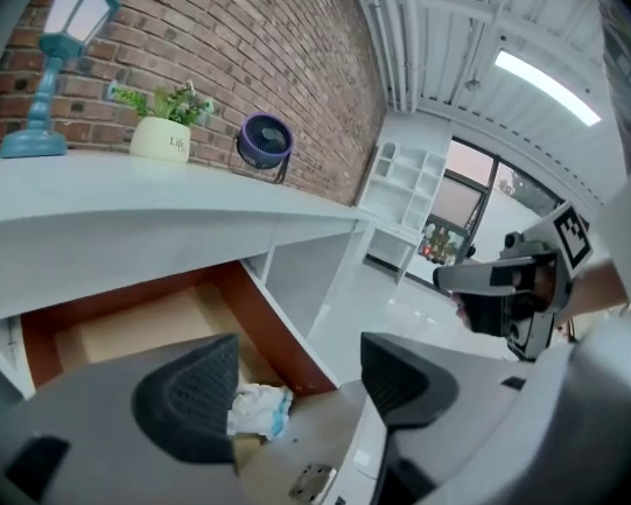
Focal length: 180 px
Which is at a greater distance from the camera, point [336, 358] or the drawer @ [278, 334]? point [336, 358]
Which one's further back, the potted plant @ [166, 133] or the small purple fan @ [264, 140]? The small purple fan, it's more distant.
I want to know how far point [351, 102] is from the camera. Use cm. Around 130.4 centimetres.
